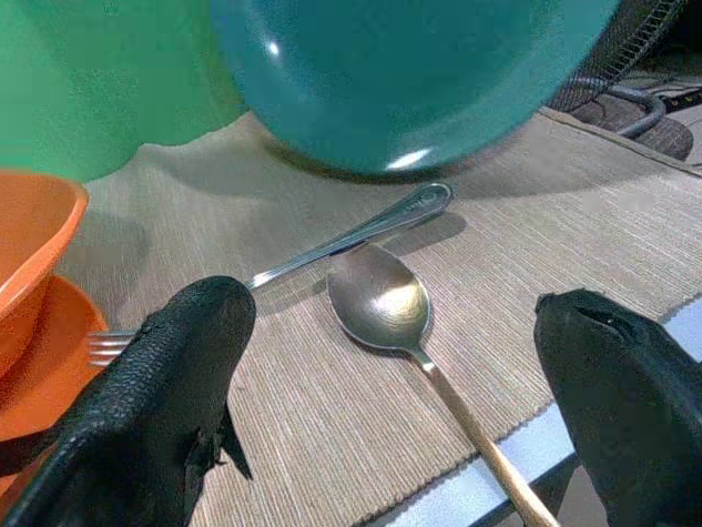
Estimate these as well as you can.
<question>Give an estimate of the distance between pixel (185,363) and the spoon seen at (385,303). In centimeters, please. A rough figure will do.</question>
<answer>12cm</answer>
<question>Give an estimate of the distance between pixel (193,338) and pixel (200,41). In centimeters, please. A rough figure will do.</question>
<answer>31cm</answer>
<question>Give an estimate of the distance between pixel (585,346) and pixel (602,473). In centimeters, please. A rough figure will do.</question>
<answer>2cm</answer>
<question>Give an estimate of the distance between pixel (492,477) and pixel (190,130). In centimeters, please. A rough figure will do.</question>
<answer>32cm</answer>
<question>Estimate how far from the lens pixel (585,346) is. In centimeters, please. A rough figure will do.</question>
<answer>8cm</answer>
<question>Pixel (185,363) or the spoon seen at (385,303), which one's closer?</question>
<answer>pixel (185,363)</answer>
